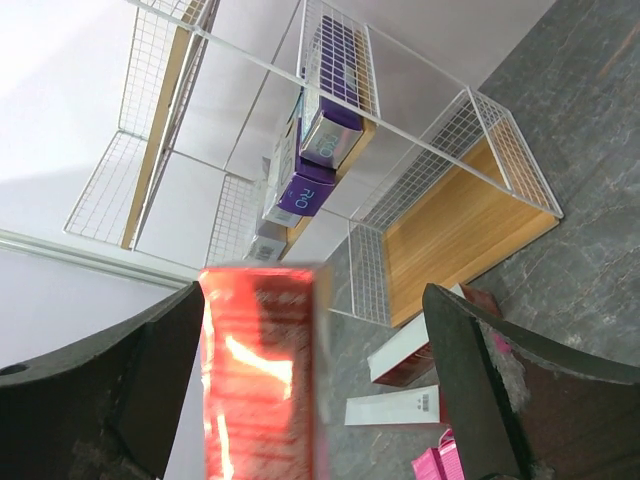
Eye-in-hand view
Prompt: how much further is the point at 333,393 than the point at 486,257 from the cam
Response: 25.4 cm

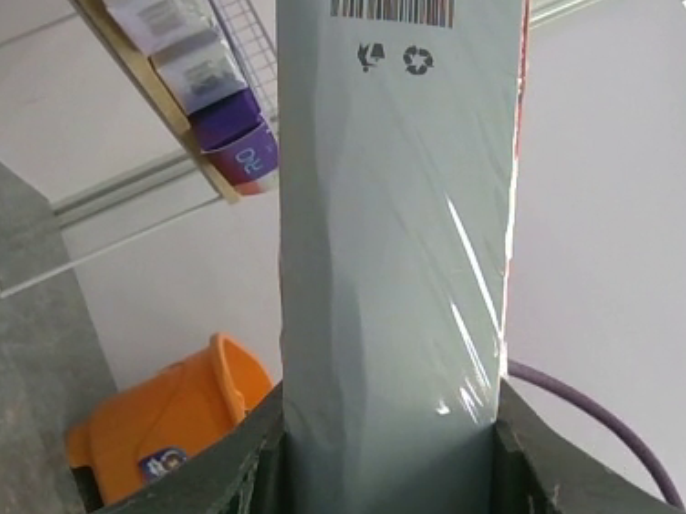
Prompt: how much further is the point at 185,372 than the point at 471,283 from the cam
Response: 56.8 cm

